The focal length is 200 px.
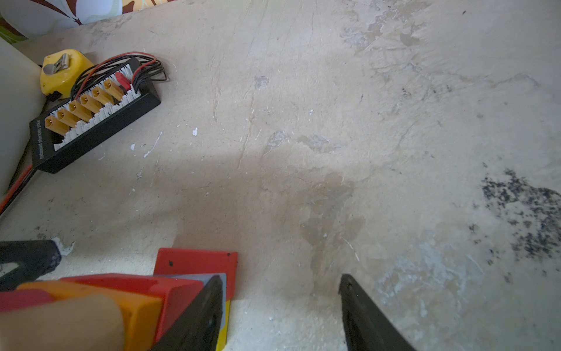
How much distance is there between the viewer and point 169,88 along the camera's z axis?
0.763 feet

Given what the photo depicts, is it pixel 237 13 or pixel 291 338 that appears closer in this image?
pixel 291 338

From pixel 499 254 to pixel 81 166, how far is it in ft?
1.232

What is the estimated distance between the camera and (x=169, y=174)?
19.2 centimetres

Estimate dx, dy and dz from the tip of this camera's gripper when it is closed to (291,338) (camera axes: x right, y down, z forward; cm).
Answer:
(0.9, 5.4, 3.9)

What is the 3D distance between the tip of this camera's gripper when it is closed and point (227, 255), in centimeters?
6.2

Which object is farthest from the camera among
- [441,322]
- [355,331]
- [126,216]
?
[126,216]

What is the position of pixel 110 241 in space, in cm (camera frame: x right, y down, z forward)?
(-15.4, 5.8, 17.9)

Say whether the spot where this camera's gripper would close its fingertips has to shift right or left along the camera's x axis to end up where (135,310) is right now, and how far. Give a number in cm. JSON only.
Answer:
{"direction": "left", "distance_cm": 5.0}

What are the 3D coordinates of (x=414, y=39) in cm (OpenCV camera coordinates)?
(13.7, -12.7, 19.9)

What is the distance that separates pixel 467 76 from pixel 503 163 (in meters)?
0.079

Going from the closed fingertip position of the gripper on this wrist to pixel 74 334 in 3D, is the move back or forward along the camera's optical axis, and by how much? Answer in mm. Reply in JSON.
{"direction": "back", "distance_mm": 40}

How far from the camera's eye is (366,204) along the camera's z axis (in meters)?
0.154

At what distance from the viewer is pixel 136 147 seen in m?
0.211

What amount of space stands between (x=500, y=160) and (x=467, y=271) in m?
0.084

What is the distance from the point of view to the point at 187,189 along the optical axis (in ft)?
0.604

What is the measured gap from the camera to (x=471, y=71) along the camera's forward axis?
17.6 cm

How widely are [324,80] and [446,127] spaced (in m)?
0.113

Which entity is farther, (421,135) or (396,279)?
(421,135)

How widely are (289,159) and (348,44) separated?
0.454 feet

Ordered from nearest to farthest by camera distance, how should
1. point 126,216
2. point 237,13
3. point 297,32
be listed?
point 126,216 < point 297,32 < point 237,13

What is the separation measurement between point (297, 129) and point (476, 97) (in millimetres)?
154

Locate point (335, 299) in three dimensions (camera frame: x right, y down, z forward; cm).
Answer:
(3.9, 8.1, 13.7)

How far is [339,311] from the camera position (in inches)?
5.28

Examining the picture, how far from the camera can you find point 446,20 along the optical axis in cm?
20.0

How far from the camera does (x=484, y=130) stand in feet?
0.517

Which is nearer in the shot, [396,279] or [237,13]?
[396,279]
